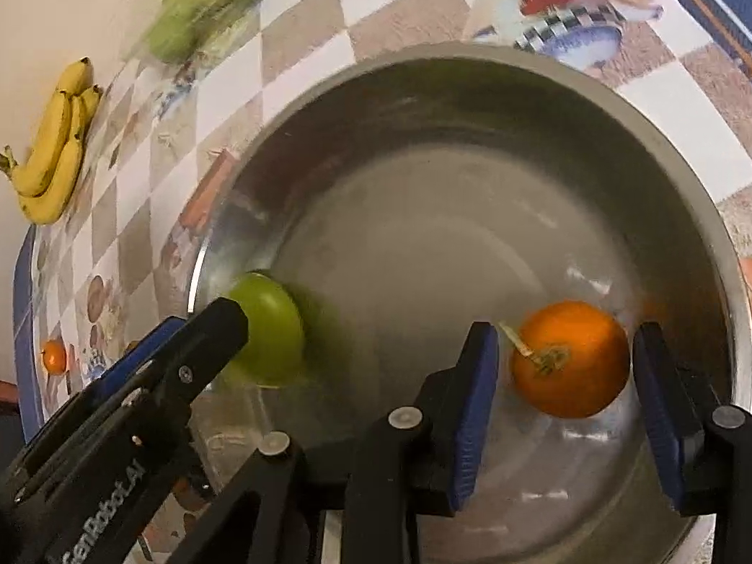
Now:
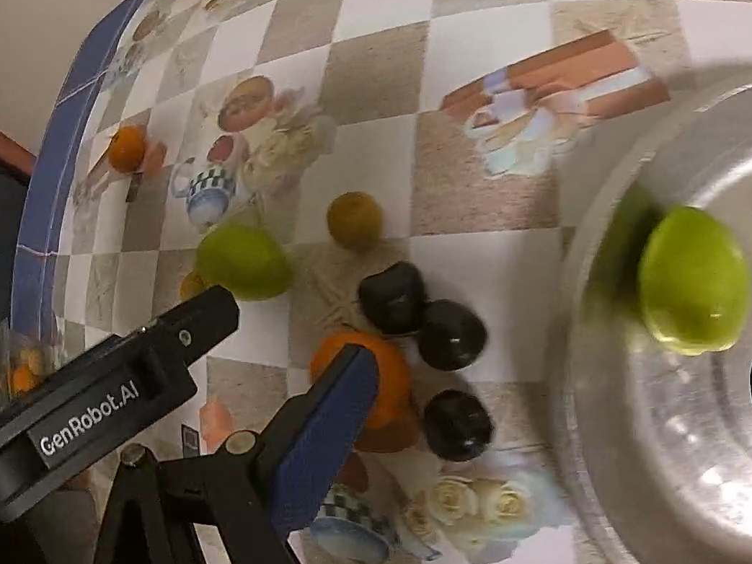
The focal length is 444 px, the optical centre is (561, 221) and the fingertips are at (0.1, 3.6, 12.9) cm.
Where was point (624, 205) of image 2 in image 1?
[203, 295]
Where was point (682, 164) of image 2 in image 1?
[239, 241]
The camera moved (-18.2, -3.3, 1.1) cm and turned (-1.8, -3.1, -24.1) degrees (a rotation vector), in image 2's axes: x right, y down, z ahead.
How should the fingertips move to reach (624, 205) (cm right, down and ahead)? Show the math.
Match in image 1: (203, 295)
Lens distortion: too large to triangulate
Depth by eye ≈ 15.3 cm
Right of the camera = (x − centre x) × depth ÷ focal length = (624 − 561) × 15.3 ÷ 444 = 2.2 cm
Down from the camera = (y − centre y) × depth ÷ focal length = (205 − 221) × 15.3 ÷ 444 = -0.6 cm
From the fingertips = (right, down, depth) − fingertips = (2.2, -0.6, 15.3) − (0.1, 3.6, 12.9) = (2.1, -4.2, 2.4) cm
Between the fingers? no
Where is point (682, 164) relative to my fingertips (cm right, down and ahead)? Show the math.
Match in image 1: (239, 241)
Lens distortion: too large to triangulate
Depth by eye ≈ 16.5 cm
Right of the camera = (x − centre x) × depth ÷ focal length = (682 − 561) × 16.5 ÷ 444 = 4.5 cm
Down from the camera = (y − centre y) × depth ÷ focal length = (164 − 221) × 16.5 ÷ 444 = -2.1 cm
From the fingertips = (right, down, depth) − fingertips = (4.5, -2.1, 16.5) − (0.1, 3.6, 12.9) = (4.4, -5.7, 3.6) cm
Between the fingers? no
